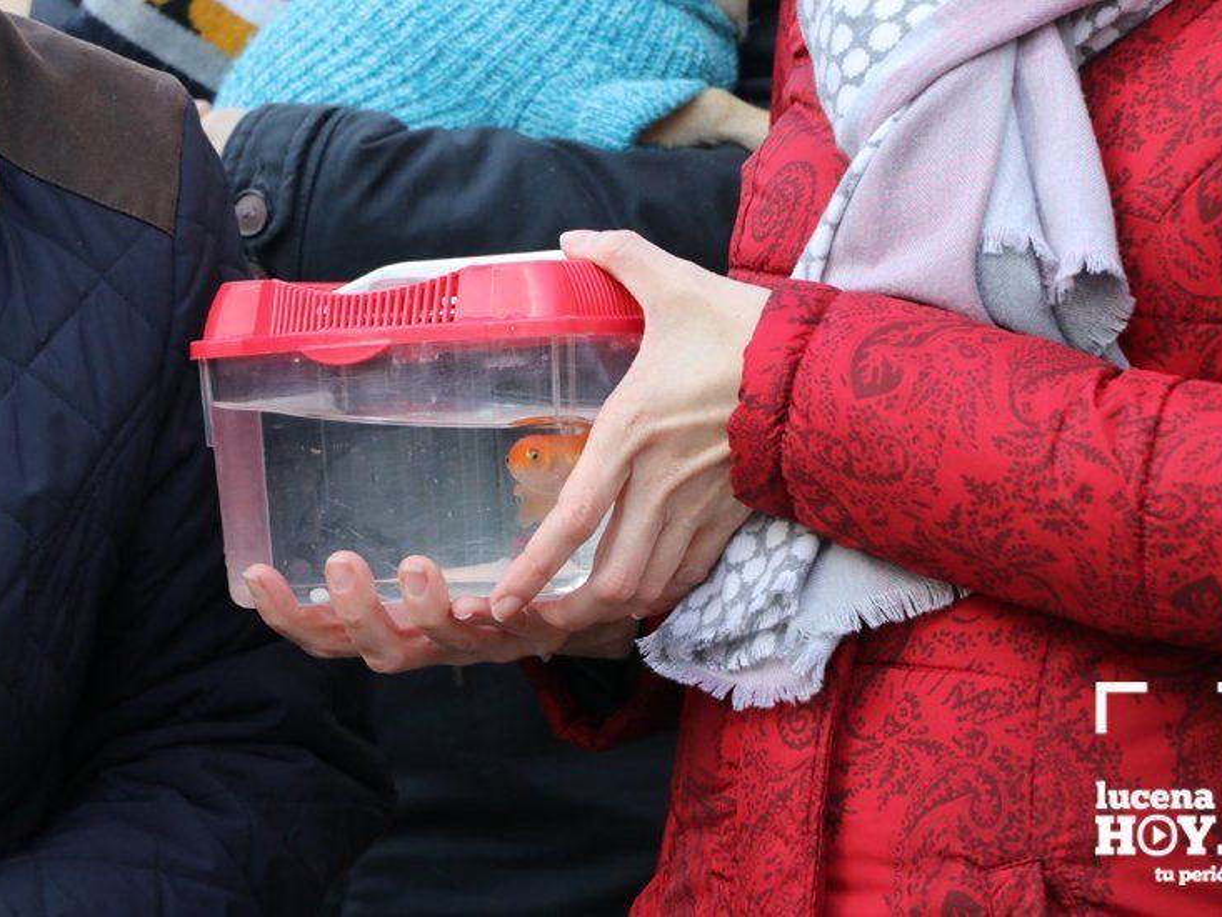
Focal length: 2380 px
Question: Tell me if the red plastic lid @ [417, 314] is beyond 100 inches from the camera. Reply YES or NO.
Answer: NO

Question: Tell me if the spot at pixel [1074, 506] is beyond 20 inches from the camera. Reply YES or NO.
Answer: YES

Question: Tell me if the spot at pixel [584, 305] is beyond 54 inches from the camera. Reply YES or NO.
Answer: NO

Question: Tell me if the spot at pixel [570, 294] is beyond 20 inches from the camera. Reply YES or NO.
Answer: YES

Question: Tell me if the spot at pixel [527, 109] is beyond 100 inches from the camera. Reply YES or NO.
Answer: NO

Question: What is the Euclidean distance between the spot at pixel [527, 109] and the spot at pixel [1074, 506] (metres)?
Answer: 0.57 metres

